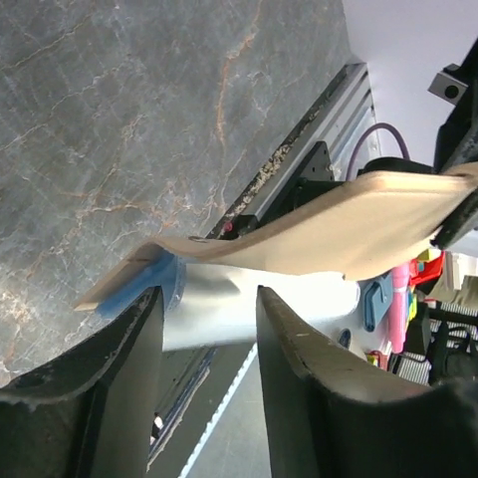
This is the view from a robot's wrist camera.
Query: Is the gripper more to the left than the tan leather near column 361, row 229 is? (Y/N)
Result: Y
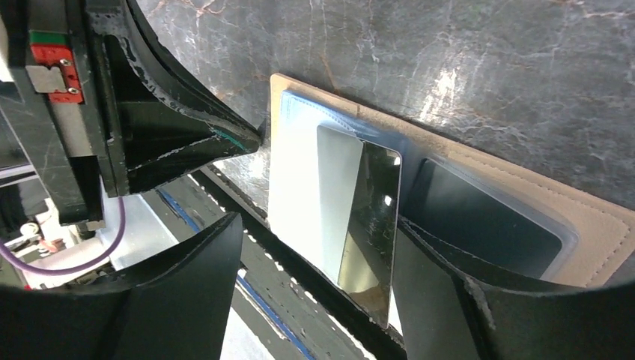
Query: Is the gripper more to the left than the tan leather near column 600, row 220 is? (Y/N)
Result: Y
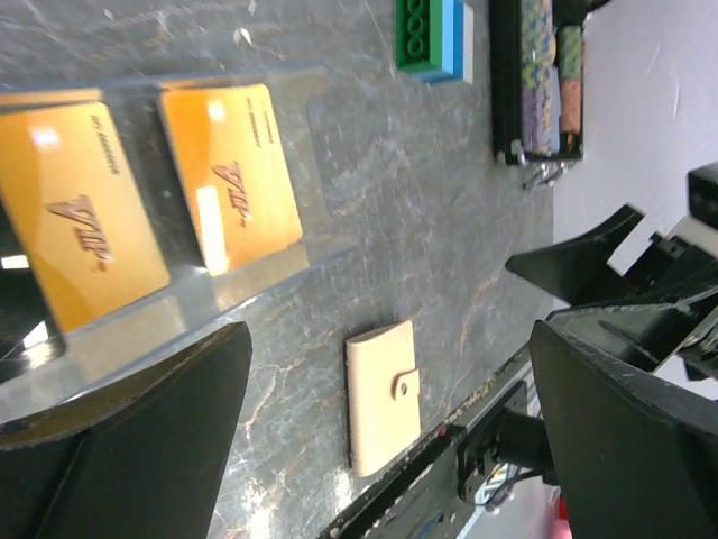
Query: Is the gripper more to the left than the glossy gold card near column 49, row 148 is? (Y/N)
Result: N
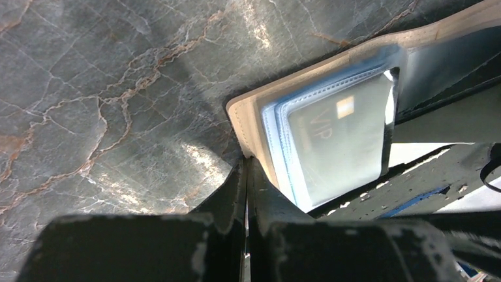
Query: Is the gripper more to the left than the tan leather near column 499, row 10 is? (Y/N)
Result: Y
